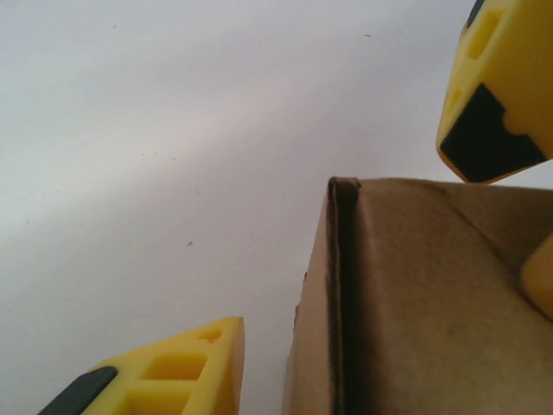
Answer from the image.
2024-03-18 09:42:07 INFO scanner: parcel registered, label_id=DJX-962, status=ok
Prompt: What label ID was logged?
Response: The logged label ID was DJX-962.

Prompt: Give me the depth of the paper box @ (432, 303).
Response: 2.4 inches

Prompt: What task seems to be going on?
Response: Reaching into or handling a cardboard box

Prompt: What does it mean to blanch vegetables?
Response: Boil briefly, then cool in ice water

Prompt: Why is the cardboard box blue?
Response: It isn't blue; it's brown

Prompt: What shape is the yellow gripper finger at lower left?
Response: Roughly triangular, like a wedge

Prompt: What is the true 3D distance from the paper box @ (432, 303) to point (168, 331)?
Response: 4.1 inches

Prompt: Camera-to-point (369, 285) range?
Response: 2.6 inches

